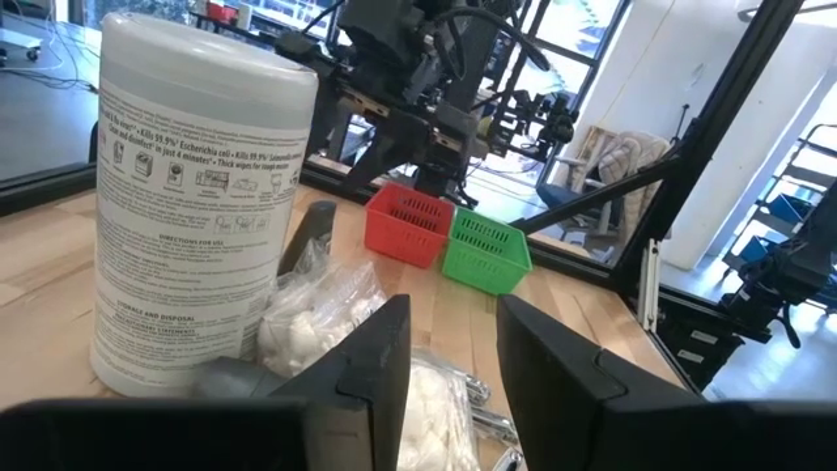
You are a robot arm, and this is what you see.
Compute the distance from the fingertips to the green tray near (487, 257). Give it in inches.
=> 16.7
